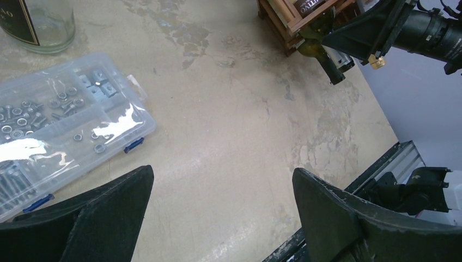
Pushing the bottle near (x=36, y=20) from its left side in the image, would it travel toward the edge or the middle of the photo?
the middle
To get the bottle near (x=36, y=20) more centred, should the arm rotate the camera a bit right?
no
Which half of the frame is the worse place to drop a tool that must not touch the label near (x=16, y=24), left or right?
left
